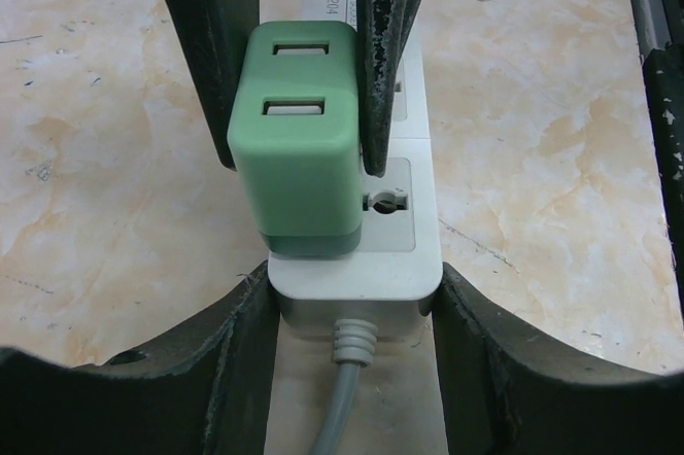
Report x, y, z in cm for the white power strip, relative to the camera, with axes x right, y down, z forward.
(0.0, 1.7, 11.9)

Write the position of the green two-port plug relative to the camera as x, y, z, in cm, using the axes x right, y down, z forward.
(-1.0, -0.9, 8.7)

